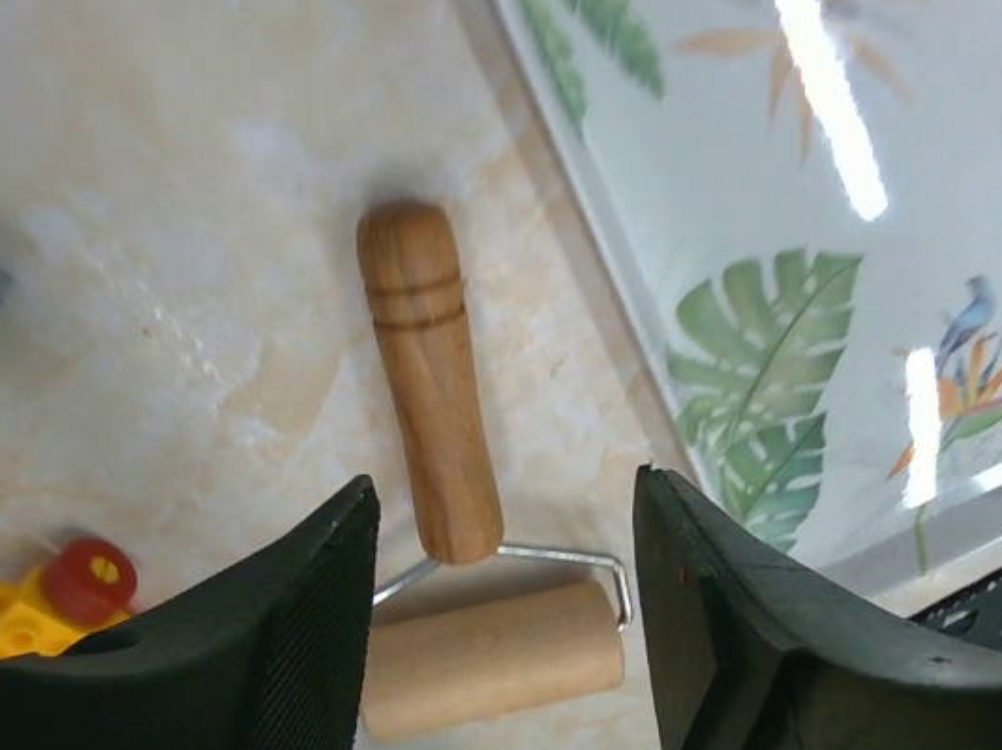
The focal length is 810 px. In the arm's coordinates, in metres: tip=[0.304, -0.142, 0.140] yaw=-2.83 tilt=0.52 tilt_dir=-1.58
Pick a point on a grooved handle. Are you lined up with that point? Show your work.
Grooved handle: pixel (408, 254)
Spot straight below the gripper: (462, 334)
Gap right in the picture ≈ -0.014 m
Gap up in the picture ≈ 0.025 m
Picture right, in the arm's axes = (cos(yaw), sin(yaw)) = (cos(-2.83), sin(-2.83)) = (-0.952, -0.307)
Picture up, in the arm's axes = (-sin(yaw), cos(yaw)) = (0.307, -0.952)
Move = gap right × picture right + gap up × picture up = -0.014 × (-0.952, -0.307) + 0.025 × (0.307, -0.952) = (0.021, -0.020) m
New position = tip + move = (0.304, -0.142) + (0.021, -0.020) = (0.325, -0.162) m
Length of the move = √(0.021² + (-0.020)²) = 0.029 m
Lined up (within 0.02 m)? 0.029 ≥ 0.02, so no
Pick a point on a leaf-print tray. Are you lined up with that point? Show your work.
Leaf-print tray: pixel (959, 300)
Spot straight below the gripper: (462, 334)
Gap right in the picture ≈ 0.180 m
Gap up in the picture ≈ -0.004 m
Picture right, in the arm's axes = (cos(yaw), sin(yaw)) = (cos(-2.83), sin(-2.83)) = (-0.952, -0.307)
Picture up, in the arm's axes = (-sin(yaw), cos(yaw)) = (0.307, -0.952)
Move = gap right × picture right + gap up × picture up = 0.180 × (-0.952, -0.307) + (-0.004) × (0.307, -0.952) = (-0.173, -0.051) m
New position = tip + move = (0.304, -0.142) + (-0.173, -0.051) = (0.131, -0.193) m
Length of the move = √((-0.173)² + (-0.051)²) = 0.180 m
Lined up (within 0.02 m)? 0.180 ≥ 0.02, so no
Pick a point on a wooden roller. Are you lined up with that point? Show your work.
Wooden roller: pixel (490, 659)
Spot straight below the gripper: (462, 334)
Gap right in the picture ≈ 0.007 m
Gap up in the picture ≈ -0.122 m
Picture right, in the arm's axes = (cos(yaw), sin(yaw)) = (cos(-2.83), sin(-2.83)) = (-0.952, -0.307)
Picture up, in the arm's axes = (-sin(yaw), cos(yaw)) = (0.307, -0.952)
Move = gap right × picture right + gap up × picture up = 0.007 × (-0.952, -0.307) + (-0.122) × (0.307, -0.952) = (-0.044, 0.114) m
New position = tip + move = (0.304, -0.142) + (-0.044, 0.114) = (0.260, -0.028) m
Length of the move = √((-0.044)² + 0.114²) = 0.122 m
Lined up (within 0.02 m)? 0.122 ≥ 0.02, so no
